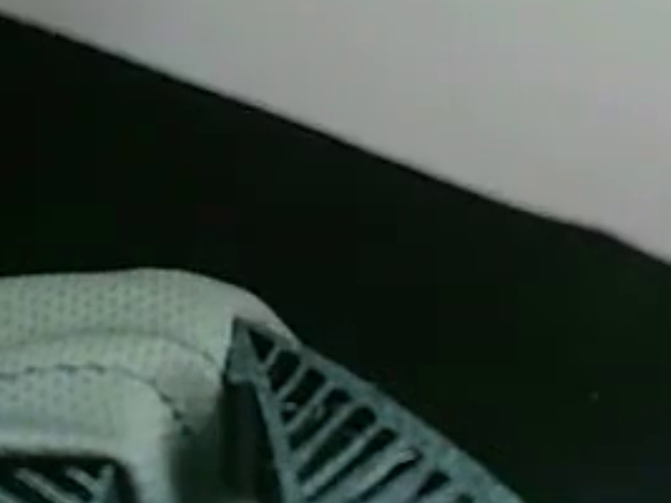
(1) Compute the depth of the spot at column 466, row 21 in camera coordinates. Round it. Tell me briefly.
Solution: Roughly 36 centimetres from the viewpoint.
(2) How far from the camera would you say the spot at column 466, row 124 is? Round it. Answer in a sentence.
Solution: I'd say 40 centimetres.
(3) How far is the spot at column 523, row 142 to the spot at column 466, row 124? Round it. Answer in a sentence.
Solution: The distance is about 2 centimetres.
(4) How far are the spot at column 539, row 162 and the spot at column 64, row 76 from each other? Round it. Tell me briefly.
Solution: Estimated: 17 centimetres.
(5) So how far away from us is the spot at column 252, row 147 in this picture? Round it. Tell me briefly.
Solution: Approximately 41 centimetres.
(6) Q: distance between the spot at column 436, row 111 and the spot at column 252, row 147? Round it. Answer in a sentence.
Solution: It's about 7 centimetres.
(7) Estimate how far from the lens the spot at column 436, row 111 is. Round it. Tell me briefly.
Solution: About 40 centimetres from the camera.
